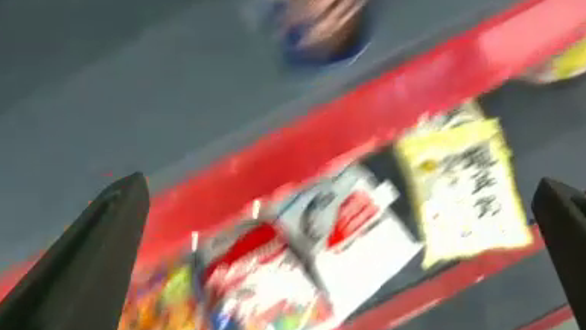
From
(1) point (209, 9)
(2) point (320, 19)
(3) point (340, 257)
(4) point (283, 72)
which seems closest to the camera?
(2) point (320, 19)

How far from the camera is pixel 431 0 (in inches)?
12.25

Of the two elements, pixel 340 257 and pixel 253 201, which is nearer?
pixel 253 201

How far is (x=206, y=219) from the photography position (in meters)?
0.318

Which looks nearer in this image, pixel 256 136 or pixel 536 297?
pixel 256 136

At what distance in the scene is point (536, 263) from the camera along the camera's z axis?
98.1cm

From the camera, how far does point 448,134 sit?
714 mm

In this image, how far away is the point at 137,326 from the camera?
0.685 m

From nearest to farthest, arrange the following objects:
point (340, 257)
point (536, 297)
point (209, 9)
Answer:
point (209, 9), point (340, 257), point (536, 297)

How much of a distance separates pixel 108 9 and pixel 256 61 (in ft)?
0.544

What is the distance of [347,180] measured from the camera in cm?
69.1

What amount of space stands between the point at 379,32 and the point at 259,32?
0.084m

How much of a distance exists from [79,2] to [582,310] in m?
0.451

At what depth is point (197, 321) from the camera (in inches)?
26.25

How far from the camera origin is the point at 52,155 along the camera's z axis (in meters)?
0.349

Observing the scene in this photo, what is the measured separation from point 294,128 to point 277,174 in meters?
0.032

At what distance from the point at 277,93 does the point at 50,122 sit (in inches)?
6.94

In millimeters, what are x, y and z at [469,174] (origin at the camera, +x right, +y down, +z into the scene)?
(239, 14, 669)

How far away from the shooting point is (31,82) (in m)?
0.403

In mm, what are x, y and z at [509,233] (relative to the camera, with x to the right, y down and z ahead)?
(273, 87, 616)

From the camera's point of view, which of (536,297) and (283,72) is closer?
(283,72)

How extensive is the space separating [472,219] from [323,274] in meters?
0.207

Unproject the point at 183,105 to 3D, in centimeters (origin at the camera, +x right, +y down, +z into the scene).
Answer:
(-7.1, -3.8, 33.3)
